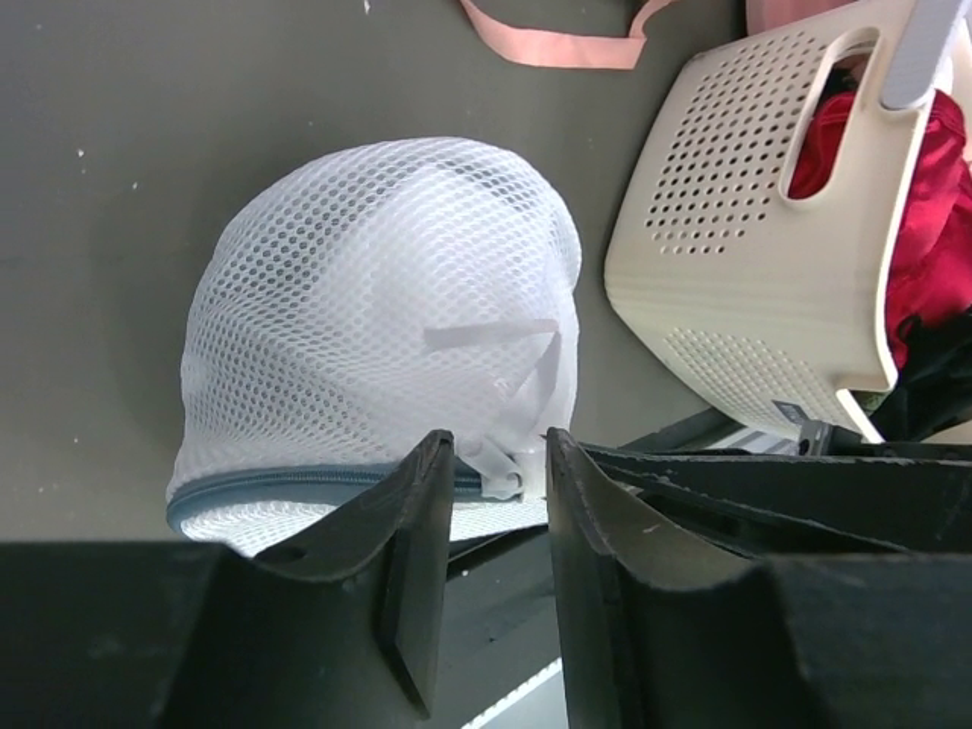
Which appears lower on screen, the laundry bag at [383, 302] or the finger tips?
the finger tips
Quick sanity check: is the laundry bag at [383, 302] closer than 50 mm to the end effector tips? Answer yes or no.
no
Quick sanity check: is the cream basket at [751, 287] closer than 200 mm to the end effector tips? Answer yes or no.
no
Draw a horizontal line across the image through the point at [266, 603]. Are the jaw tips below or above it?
above
